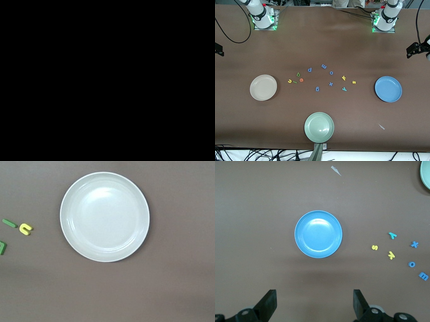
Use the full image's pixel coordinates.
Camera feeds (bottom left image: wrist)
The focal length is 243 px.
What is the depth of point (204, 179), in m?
0.538
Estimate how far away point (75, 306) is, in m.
0.611
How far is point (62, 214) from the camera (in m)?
0.540
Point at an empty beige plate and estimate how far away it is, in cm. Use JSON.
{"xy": [104, 216], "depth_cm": 55.5}
